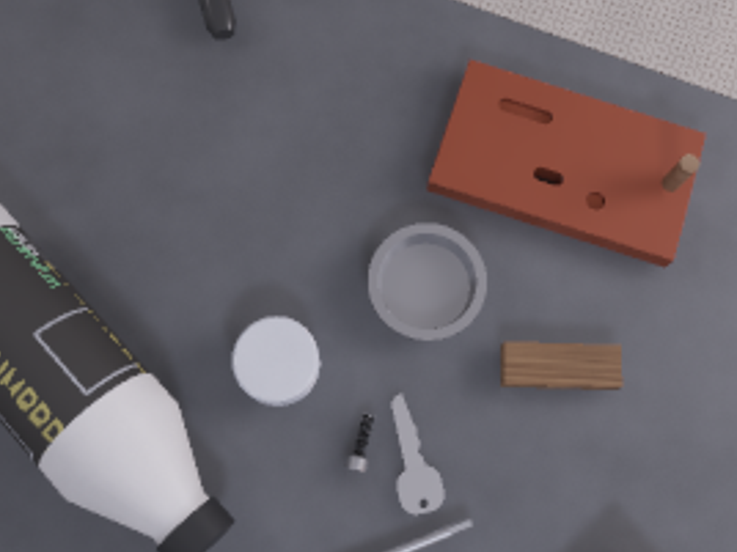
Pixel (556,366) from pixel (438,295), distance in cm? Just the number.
6.2
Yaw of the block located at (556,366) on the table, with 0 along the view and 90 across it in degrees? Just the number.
89
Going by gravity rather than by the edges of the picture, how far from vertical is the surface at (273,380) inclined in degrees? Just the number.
90
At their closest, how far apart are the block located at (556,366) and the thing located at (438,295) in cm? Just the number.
1.7
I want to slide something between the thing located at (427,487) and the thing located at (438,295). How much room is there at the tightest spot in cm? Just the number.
2.5
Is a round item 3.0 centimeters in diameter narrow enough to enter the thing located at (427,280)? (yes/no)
yes
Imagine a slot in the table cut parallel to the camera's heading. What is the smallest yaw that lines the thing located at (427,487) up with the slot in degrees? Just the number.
13
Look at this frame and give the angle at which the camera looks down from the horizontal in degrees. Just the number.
78
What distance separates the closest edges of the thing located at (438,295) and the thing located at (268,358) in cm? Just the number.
3.0
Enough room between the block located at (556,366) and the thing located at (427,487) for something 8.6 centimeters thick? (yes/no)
no
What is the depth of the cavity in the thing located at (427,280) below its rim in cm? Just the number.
1.2
